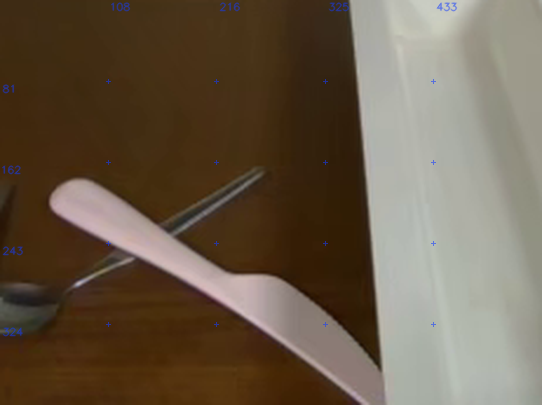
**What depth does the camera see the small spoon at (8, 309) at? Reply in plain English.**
Close to 11.7 inches.

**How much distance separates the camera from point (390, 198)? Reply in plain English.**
Looks like 10.3 inches.

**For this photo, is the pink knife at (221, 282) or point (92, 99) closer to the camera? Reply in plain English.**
It looks like the pink knife at (221, 282) is nearer.

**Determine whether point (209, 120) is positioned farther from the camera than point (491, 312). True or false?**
true

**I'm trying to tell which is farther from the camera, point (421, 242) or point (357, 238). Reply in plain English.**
Point (357, 238) is the farther one.

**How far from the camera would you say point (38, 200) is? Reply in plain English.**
Approximately 13.9 inches.

